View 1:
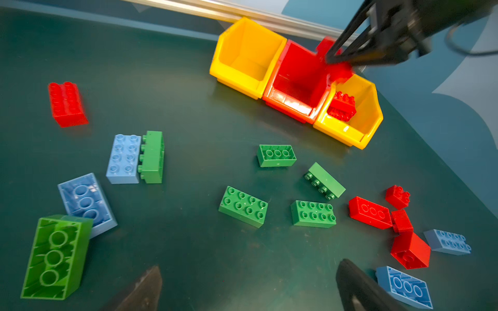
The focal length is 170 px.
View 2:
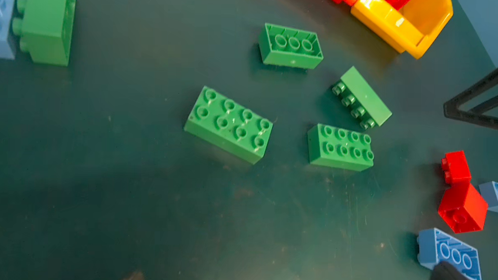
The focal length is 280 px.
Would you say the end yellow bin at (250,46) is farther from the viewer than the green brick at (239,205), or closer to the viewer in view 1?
farther

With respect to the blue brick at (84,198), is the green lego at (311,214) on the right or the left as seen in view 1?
right

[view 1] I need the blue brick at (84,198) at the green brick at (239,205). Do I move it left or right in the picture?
right

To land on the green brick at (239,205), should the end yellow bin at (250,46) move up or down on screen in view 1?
down

